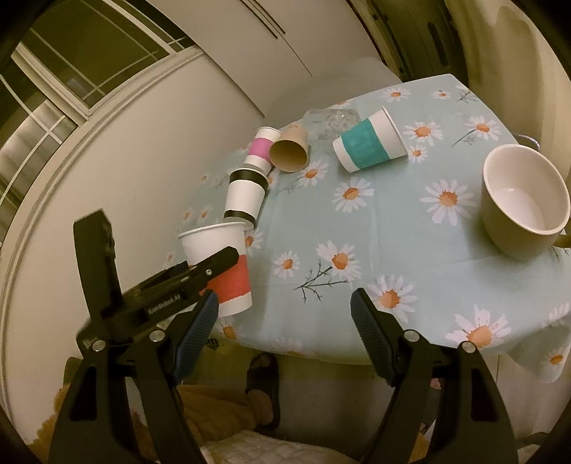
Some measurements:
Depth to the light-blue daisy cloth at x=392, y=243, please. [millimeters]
around 216 mm
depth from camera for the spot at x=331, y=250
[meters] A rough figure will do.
around 0.26 m
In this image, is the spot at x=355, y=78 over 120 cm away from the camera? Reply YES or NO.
NO
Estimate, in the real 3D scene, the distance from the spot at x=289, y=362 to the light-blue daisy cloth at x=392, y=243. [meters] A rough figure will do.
around 0.58 m
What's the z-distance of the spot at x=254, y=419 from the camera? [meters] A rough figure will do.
around 0.47 m
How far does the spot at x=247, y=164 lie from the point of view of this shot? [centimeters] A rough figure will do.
around 40 cm
